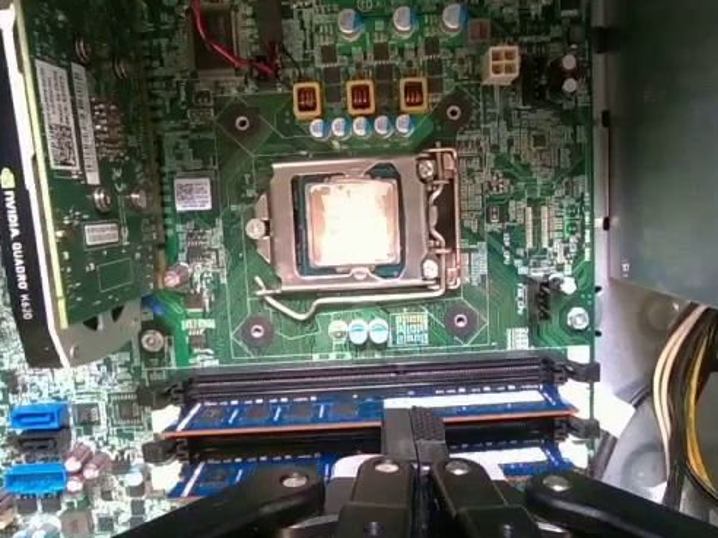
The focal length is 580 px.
Does the point at column 692, row 184 or the point at column 279, row 357 sit farther from the camera?

The point at column 279, row 357

Does the point at column 393, row 105 or the point at column 16, row 250 sit farther from the camera?

The point at column 393, row 105

Does the point at column 146, row 241 or the point at column 50, row 346 sit farther from the camera?

The point at column 146, row 241

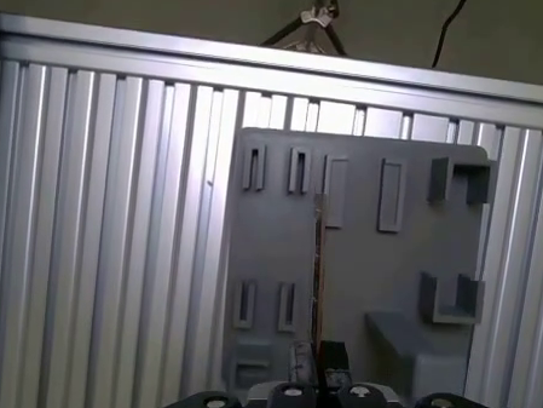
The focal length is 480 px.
Does the point at column 483, row 29 or the point at column 242, row 145 sit farther from the camera?

The point at column 483, row 29

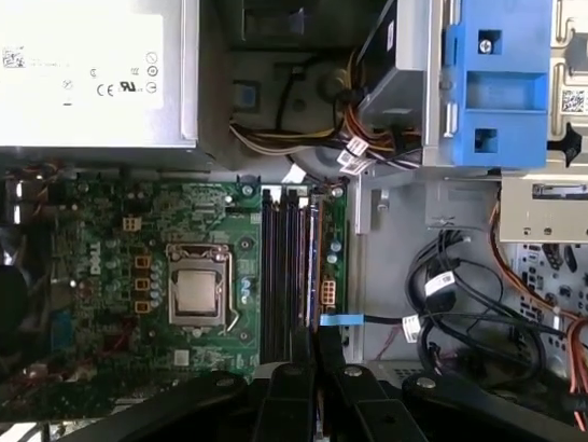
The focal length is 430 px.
Does the point at column 322, row 358 or the point at column 164, row 362 sit farther from the camera?

The point at column 164, row 362

